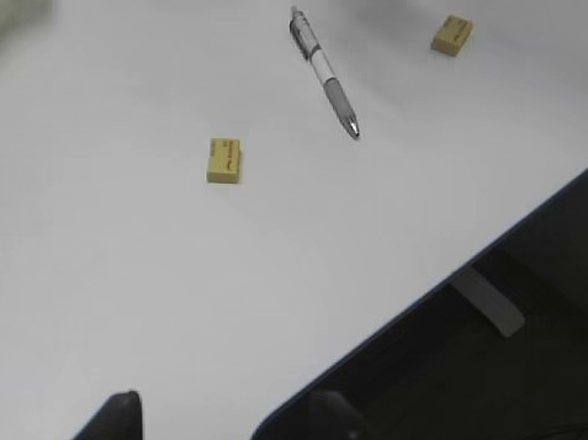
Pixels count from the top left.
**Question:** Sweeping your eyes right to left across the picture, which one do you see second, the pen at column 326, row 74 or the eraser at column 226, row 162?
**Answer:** the eraser

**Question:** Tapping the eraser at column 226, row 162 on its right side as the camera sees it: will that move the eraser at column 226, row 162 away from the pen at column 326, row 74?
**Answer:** yes

